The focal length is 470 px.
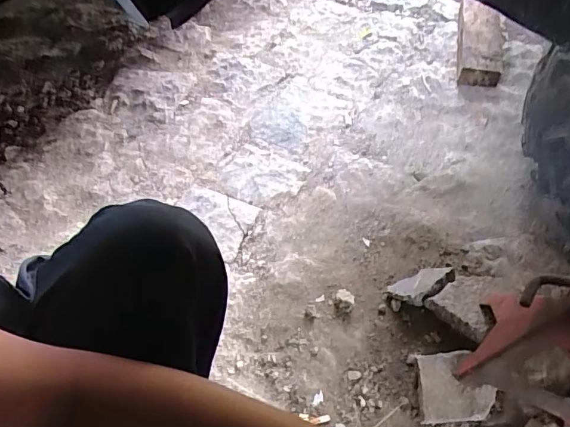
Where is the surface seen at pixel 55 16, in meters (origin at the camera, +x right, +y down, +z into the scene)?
(-0.687, -0.588, 1.449)

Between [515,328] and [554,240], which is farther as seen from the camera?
[554,240]

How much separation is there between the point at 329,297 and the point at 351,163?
0.333 m

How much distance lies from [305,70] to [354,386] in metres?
0.808

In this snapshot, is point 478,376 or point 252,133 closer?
point 478,376

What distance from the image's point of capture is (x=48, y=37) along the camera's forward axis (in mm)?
1335

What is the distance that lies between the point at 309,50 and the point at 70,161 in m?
0.683

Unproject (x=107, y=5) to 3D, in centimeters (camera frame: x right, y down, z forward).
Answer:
(-52.6, -61.5, 143.6)

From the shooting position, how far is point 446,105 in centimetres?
114.6

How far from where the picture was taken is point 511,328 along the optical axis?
642mm

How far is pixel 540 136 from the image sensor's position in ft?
2.770

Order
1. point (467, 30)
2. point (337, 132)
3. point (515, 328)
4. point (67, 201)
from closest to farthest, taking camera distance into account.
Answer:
point (515, 328)
point (67, 201)
point (337, 132)
point (467, 30)

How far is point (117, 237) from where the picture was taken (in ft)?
1.194

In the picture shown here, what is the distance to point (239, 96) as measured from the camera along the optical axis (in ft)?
3.937

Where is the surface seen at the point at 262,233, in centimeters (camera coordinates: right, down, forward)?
(-4.3, 4.0, 92.4)

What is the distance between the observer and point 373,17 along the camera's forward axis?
136.0 centimetres

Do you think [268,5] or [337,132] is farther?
[268,5]

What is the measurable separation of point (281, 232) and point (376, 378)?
12.90 inches

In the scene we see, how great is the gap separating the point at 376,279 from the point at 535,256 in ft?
0.913

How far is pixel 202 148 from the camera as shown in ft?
3.543

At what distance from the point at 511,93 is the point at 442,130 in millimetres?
196

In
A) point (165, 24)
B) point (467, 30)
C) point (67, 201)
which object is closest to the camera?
point (67, 201)

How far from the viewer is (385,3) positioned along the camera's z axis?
4.623 feet
